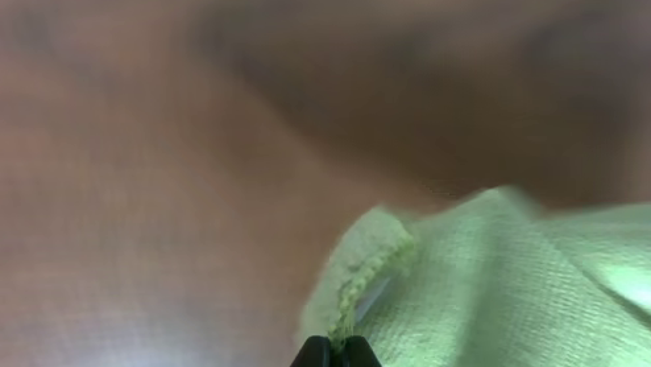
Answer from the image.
Could you tell me how far apart point (104, 66) and point (164, 185) really are? A rough figure will do.
Answer:
0.07 meters
Could you tell me how far apart point (199, 41) and point (140, 13) really are? A rough figure will do.
Answer:
0.03 meters
Could you tell me how far apart point (156, 231) and point (411, 170) really are? A rough figure will do.
Answer:
0.15 meters
Please tell me the depth of point (411, 170) as seen from the camera. A rough figure will do.
Answer:
0.26 meters
What's the range from the camera to point (140, 13)? A rough figure will do.
Answer:
0.24 meters
Work out how far point (104, 66) is from the camera's viewpoint. A rough figure will do.
Answer:
0.23 meters
